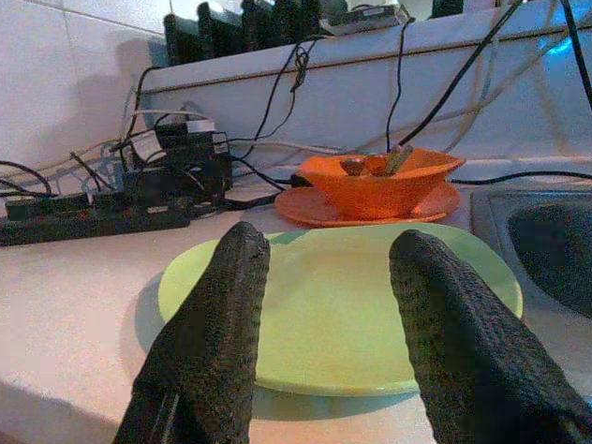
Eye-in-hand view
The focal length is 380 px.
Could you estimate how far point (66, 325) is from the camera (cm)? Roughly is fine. approx. 27 cm
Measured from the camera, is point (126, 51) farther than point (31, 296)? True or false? true
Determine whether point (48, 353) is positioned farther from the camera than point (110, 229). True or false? false
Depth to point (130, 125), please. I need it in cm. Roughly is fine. approx. 79 cm
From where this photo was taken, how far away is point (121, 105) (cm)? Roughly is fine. approx. 78 cm
